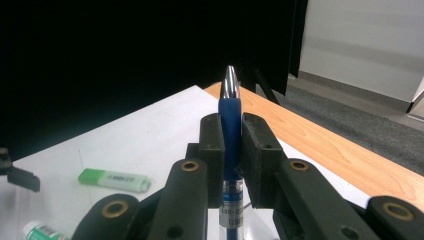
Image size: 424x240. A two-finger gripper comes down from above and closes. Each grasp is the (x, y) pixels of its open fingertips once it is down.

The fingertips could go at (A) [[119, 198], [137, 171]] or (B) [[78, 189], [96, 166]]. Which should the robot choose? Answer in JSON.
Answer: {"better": "A", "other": "off_balance"}

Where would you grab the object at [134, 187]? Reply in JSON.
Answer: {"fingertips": [[105, 194], [123, 170]]}

